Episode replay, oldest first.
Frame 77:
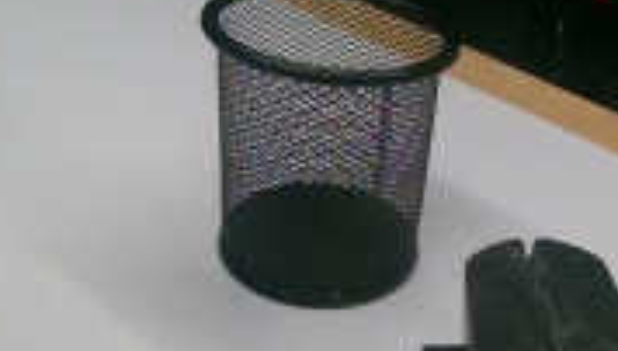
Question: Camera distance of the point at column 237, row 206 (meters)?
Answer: 0.294 m.

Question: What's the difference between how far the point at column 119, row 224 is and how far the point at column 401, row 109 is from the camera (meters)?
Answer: 0.077 m.

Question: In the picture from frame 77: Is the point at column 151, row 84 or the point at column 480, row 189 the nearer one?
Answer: The point at column 480, row 189.

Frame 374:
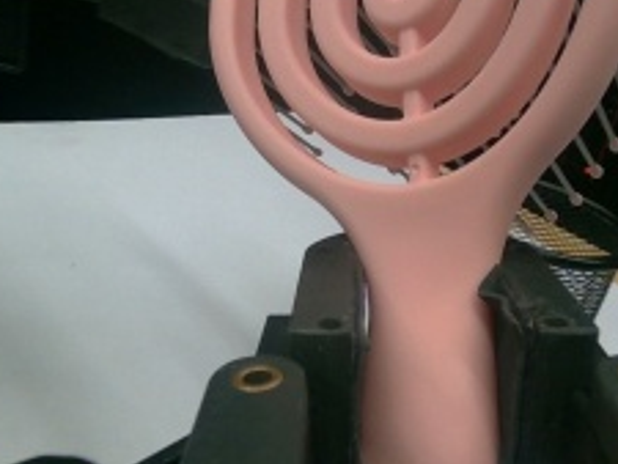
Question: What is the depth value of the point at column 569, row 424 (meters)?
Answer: 0.072 m.

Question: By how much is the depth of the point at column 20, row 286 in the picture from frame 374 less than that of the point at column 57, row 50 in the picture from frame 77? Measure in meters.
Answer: 0.173 m.

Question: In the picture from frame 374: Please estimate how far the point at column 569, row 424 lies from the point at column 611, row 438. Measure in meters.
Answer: 0.011 m.

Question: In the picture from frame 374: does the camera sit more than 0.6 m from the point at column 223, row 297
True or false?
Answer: False.

